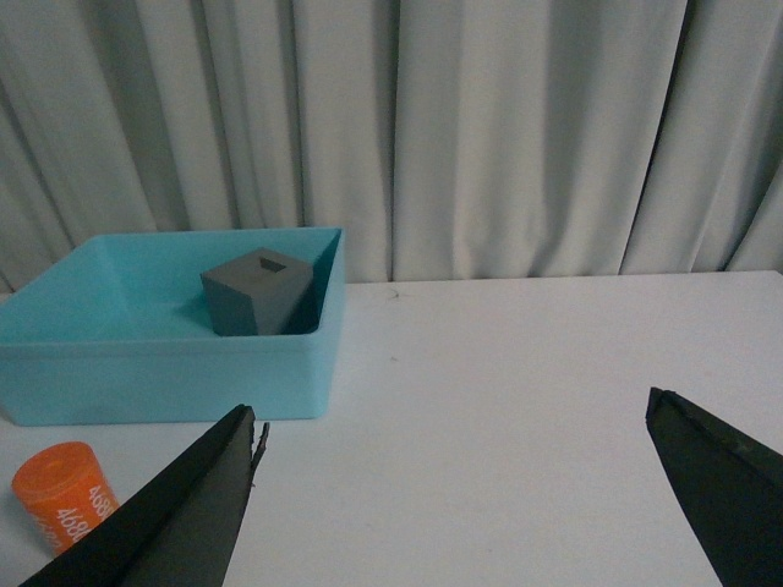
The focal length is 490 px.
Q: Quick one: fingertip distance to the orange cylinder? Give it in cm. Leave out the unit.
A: 31.7
